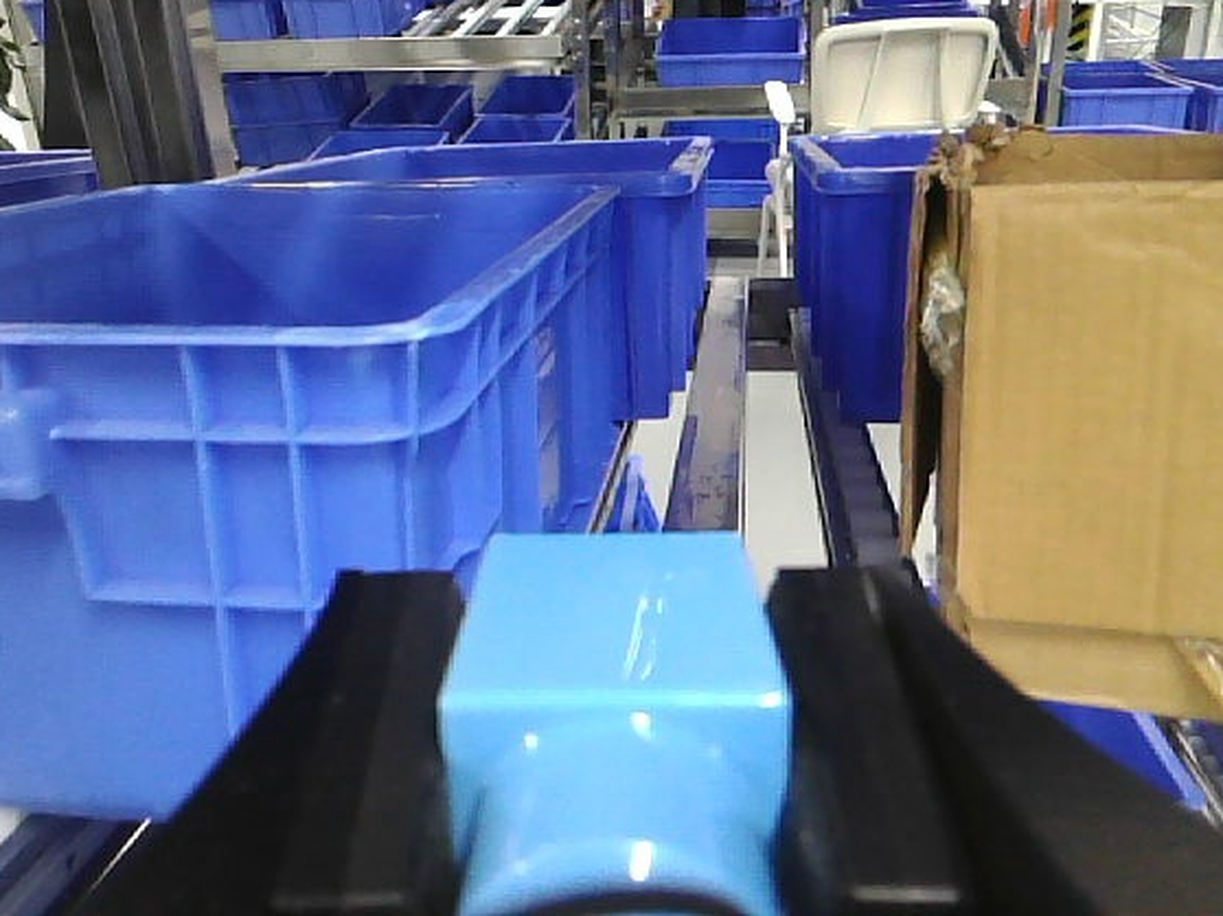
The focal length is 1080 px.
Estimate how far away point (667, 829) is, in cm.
8.2
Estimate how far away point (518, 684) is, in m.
0.093
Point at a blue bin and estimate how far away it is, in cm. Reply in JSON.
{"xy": [198, 399], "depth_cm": 29.5}
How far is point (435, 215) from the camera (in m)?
0.695
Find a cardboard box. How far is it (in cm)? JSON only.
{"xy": [1114, 428], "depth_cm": 37.3}
